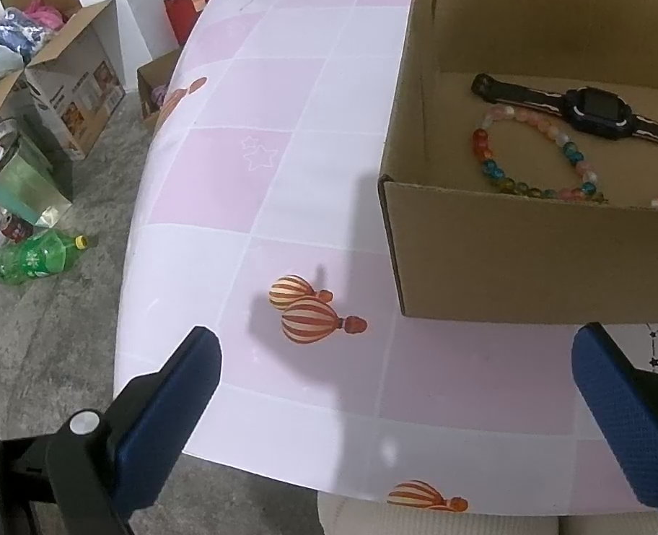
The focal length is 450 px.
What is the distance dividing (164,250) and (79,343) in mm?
746

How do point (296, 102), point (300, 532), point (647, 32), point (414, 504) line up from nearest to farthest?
point (414, 504)
point (647, 32)
point (296, 102)
point (300, 532)

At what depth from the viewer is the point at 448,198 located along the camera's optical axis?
0.146 metres

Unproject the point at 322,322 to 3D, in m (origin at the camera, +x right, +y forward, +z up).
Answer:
(-0.004, 0.255, -0.032)

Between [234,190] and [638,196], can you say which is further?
[234,190]

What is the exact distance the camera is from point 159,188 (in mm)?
340

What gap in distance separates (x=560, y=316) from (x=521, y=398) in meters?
0.048

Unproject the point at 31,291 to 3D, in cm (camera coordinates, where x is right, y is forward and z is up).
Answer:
(-78.8, 97.7, -8.7)

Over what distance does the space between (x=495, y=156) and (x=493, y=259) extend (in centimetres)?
13.8

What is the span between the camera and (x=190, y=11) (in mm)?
1085

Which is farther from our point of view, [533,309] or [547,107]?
[547,107]

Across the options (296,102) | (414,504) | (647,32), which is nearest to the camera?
(414,504)

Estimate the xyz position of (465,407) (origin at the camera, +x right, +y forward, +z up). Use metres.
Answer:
(0.068, 0.214, -0.074)

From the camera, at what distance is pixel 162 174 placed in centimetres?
34.9

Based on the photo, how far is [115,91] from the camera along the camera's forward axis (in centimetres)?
123.0

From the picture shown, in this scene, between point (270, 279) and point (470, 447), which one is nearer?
point (470, 447)

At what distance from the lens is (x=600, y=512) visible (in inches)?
6.59

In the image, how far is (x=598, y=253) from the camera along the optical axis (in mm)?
154

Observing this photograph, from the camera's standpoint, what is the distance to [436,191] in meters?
0.145

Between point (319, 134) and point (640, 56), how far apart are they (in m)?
0.273

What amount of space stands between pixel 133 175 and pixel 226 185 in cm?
90.6

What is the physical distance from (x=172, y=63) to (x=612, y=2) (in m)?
1.183

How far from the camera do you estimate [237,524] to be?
0.667 meters
